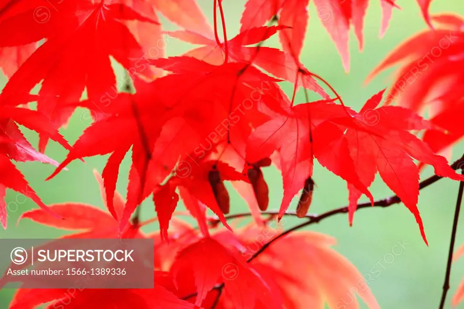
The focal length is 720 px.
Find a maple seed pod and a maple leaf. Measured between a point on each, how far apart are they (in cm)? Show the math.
Maple seed pod: pixel (259, 187), depth ~ 27.5 cm
Maple leaf: pixel (173, 120), depth ~ 24.7 cm
Gap across the image ~ 3.8 cm
Depth gap = 27.5 - 24.7 = 2.8 cm
Straight-line distance = sqrt(gap across the image**2 + depth gap**2) = sqrt(3.8**2 + 2.8**2) = 4.7 cm
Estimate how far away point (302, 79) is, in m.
0.26
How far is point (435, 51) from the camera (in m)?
0.34
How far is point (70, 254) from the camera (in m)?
0.32
